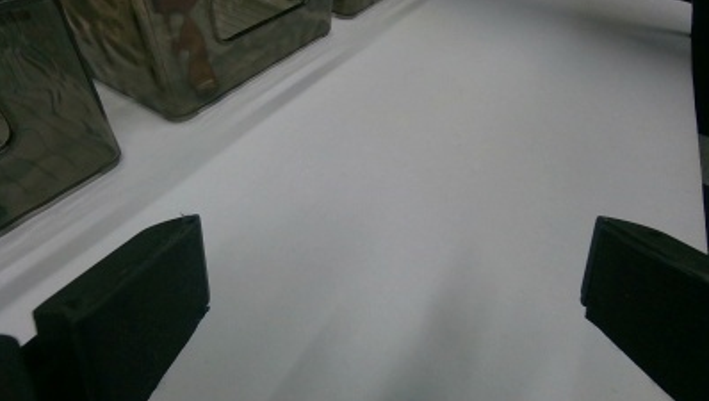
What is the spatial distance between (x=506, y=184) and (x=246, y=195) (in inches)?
5.32

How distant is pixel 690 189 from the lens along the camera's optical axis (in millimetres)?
221

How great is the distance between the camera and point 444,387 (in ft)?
0.439

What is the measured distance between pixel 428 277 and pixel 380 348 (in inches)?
1.50

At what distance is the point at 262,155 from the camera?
20.1 cm

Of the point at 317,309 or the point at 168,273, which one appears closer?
the point at 168,273

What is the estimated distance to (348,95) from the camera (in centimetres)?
24.5

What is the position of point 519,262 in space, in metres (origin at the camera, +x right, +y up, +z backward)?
(0.075, -0.028, -0.174)

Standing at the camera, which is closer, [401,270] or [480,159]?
[401,270]

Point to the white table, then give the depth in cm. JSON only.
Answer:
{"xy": [446, 168], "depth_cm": 21.0}

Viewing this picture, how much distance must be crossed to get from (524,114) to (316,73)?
0.140m

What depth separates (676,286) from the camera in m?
0.062

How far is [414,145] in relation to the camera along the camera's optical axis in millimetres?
220

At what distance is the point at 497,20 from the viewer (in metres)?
0.346

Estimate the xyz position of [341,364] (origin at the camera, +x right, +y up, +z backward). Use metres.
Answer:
(-0.005, -0.058, -0.136)

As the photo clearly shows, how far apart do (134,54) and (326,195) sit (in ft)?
0.378

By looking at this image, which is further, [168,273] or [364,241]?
[364,241]

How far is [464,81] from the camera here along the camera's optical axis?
0.893ft
